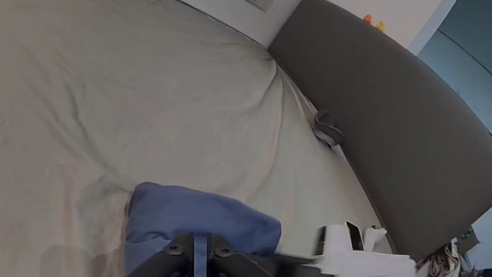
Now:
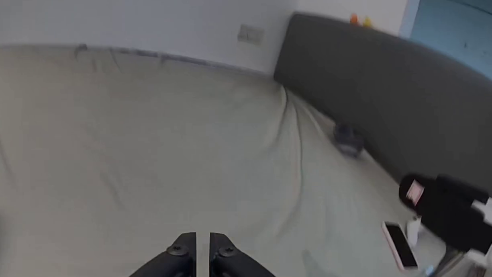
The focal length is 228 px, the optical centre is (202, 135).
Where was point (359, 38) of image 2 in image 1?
[367, 39]
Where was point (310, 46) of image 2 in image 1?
[315, 30]
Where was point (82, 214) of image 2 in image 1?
[32, 124]
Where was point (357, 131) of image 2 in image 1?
[337, 125]
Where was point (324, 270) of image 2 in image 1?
[285, 252]
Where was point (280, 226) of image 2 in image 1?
[249, 191]
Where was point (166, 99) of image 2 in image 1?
[156, 32]
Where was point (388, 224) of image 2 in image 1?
[349, 223]
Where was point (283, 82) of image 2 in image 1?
[275, 57]
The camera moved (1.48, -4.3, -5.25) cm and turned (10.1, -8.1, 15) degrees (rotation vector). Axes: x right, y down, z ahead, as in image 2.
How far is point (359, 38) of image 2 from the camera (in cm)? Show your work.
Same point in image 1: (367, 39)
Lens distortion: too large to triangulate
Estimated depth ≈ 82.2 cm
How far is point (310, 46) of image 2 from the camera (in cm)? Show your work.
Same point in image 1: (315, 30)
Lens distortion: too large to triangulate
Estimated depth ≈ 116.8 cm
